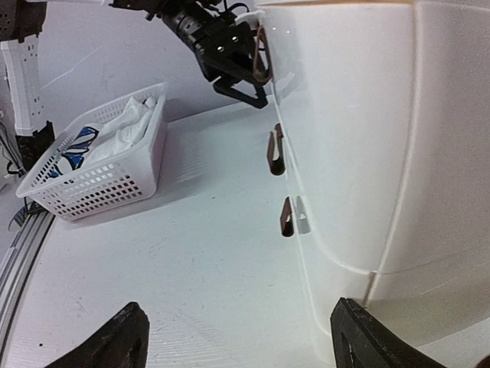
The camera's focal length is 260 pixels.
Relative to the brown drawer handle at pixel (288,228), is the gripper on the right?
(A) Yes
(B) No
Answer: (B)
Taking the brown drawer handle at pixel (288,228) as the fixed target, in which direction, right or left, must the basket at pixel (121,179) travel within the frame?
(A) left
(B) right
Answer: (B)
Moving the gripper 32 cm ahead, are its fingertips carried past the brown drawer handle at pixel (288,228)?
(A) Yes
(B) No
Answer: (A)
